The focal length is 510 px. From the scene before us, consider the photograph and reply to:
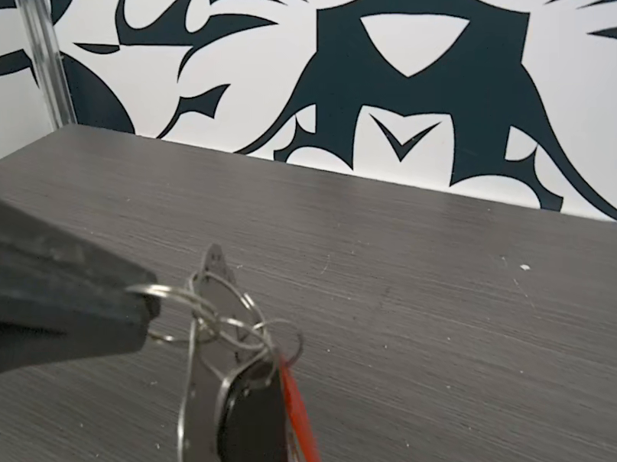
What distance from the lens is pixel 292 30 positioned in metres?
0.612

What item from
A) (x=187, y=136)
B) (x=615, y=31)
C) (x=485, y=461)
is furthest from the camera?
(x=187, y=136)

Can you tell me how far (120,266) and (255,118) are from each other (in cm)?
61.4

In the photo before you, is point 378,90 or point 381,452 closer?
point 381,452

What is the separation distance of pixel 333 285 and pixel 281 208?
0.503 ft

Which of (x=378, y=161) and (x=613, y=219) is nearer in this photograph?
(x=613, y=219)

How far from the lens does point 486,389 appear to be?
375 millimetres

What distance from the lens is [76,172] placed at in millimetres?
699

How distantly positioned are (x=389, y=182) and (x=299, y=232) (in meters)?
0.152

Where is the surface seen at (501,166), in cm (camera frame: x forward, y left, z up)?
(58.6, -20.8, 6.7)

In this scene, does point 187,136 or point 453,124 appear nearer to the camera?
point 453,124

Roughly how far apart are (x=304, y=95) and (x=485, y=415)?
0.417 metres

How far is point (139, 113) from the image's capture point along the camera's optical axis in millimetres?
779

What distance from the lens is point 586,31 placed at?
1.647 ft

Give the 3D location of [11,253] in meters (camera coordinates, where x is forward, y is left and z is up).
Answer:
(0.088, 0.054, -0.004)

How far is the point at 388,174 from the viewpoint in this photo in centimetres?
64.4

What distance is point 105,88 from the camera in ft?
2.571

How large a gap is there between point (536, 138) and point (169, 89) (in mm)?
484

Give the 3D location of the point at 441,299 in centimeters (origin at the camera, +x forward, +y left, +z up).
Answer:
(45.6, -11.2, -5.6)

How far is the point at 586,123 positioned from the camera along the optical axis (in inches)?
21.15

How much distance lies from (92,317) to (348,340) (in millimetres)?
338

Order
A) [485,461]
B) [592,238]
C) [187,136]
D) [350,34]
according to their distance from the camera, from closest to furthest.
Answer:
[485,461] < [592,238] < [350,34] < [187,136]

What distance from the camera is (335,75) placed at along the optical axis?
61.4 centimetres
